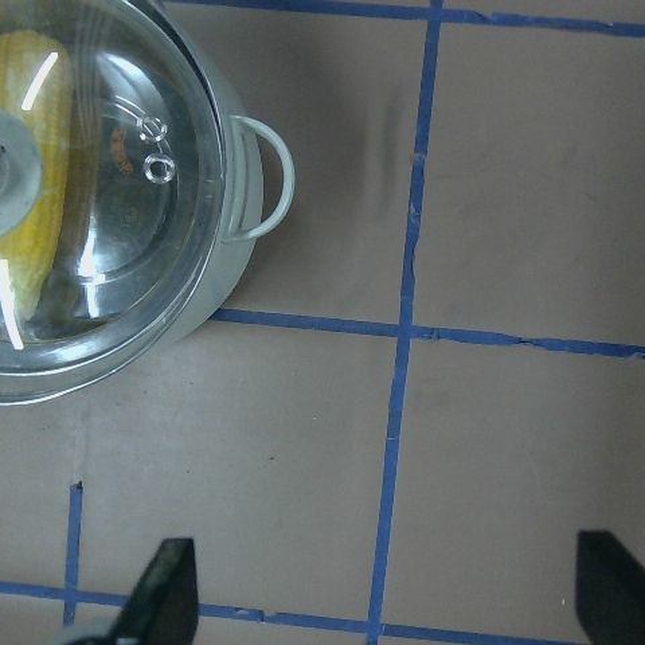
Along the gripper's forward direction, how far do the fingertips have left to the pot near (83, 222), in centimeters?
26.0 cm
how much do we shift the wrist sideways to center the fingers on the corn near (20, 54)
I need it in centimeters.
left 20.7 cm
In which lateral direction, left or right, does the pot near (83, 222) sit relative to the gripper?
left
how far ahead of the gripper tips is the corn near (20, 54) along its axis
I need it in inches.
9.5 in
